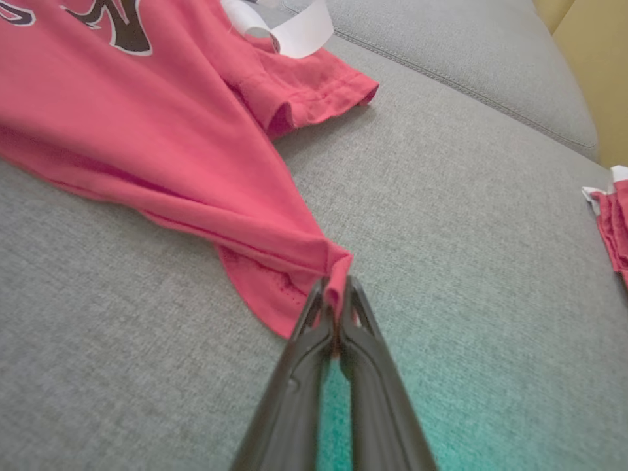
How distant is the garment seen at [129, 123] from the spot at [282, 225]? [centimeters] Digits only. 7.3
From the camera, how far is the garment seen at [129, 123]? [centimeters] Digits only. 13.1
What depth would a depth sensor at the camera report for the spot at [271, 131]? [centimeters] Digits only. 15.5
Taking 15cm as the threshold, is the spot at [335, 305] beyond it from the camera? No
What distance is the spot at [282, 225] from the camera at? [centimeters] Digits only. 11.8
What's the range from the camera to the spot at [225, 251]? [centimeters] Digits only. 11.4
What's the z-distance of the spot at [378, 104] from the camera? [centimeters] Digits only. 21.0
